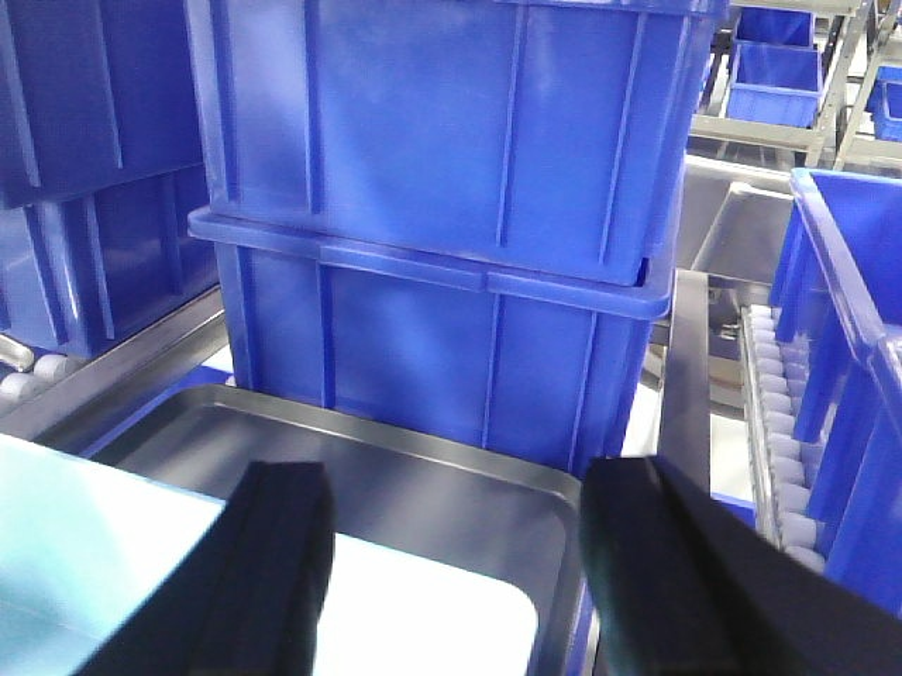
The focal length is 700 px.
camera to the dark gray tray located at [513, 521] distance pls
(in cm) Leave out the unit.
46.6
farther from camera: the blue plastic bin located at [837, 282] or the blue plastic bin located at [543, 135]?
blue plastic bin located at [837, 282]
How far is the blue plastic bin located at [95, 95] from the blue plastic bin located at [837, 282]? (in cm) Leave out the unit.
53.1
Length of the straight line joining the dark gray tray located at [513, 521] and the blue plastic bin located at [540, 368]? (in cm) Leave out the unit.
10.4
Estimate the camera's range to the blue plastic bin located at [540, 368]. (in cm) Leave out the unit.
47.6
